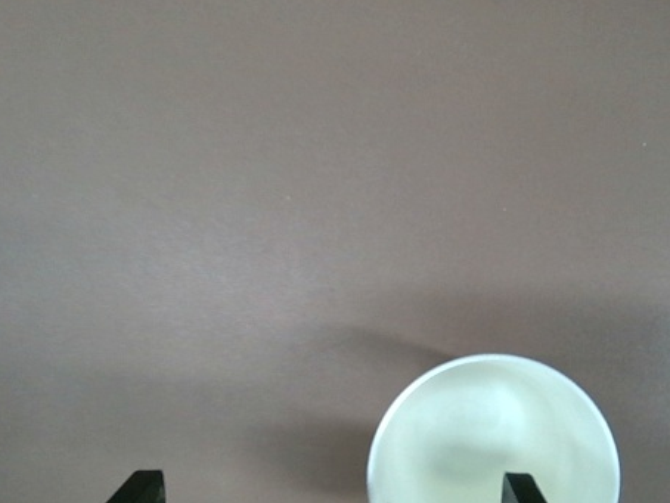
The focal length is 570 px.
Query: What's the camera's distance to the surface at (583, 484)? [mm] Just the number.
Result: 189
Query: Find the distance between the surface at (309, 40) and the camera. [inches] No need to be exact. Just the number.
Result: 11
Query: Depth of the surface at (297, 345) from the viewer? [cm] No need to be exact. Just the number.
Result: 26
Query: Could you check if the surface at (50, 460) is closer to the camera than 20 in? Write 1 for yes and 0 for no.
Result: 1
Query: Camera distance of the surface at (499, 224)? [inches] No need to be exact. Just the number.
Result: 10
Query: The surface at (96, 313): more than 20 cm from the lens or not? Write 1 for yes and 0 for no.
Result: 1
